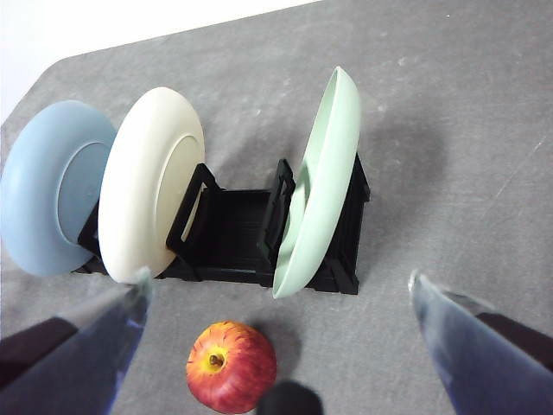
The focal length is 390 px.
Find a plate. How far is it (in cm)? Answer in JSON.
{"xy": [329, 157], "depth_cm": 24.8}
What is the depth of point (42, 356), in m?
0.078
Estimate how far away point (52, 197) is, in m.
0.390
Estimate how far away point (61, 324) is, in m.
0.090
